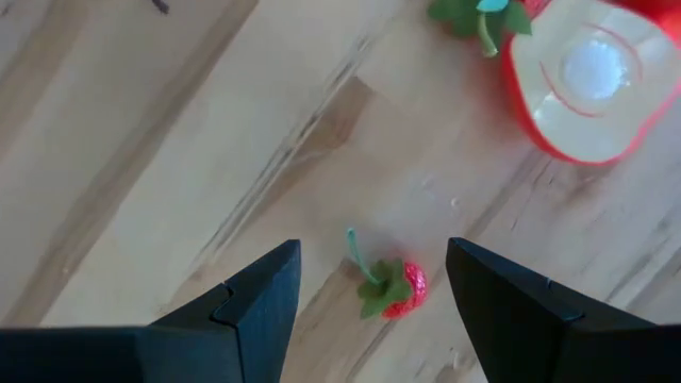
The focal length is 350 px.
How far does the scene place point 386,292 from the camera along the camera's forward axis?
0.451 feet

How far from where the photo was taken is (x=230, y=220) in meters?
0.141

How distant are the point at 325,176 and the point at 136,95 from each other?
7.7 cm

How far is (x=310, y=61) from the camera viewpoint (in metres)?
0.132

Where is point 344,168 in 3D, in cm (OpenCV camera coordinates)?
(-0.1, -0.9, 14.2)

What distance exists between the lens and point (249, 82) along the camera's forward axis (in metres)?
0.131

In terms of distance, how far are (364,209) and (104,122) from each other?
106 mm

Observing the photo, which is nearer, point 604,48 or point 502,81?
point 604,48

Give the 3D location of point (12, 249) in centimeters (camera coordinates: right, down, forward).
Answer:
(-13.2, 2.3, 13.4)

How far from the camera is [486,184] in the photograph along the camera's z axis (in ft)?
0.491

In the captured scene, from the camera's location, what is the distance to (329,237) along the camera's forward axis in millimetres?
147

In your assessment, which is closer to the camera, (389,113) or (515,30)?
(515,30)

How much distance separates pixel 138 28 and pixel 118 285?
102mm

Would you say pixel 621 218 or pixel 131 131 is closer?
pixel 131 131

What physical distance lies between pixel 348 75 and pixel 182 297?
0.115 meters

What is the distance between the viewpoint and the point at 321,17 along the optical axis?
5.10 inches

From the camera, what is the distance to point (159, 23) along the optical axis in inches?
4.88
